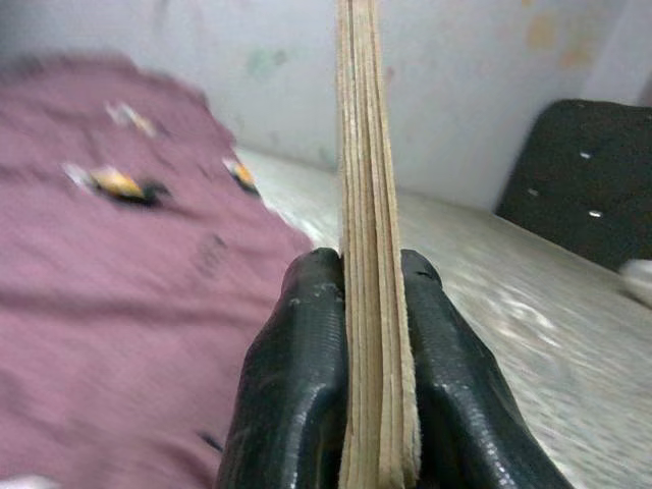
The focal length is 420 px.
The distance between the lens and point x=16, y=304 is 25 cm.
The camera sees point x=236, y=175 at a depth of 74 cm.
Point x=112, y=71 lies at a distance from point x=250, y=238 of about 78 cm.
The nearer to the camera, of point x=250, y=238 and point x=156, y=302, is point x=156, y=302.
